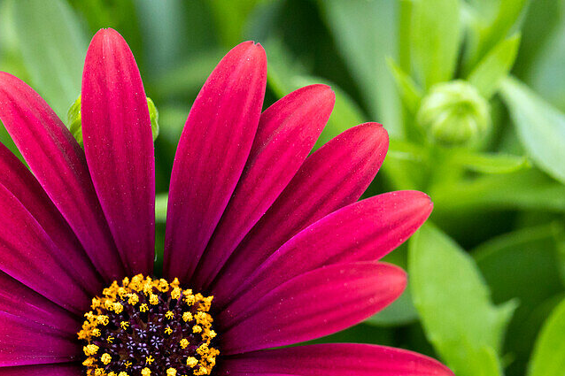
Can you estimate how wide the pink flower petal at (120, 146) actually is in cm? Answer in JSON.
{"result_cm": 0.7}
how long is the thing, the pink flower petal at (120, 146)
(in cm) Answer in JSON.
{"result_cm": 2.5}
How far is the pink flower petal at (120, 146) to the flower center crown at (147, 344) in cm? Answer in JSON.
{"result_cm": 2.5}
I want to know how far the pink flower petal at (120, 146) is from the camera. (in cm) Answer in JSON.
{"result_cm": 13.1}
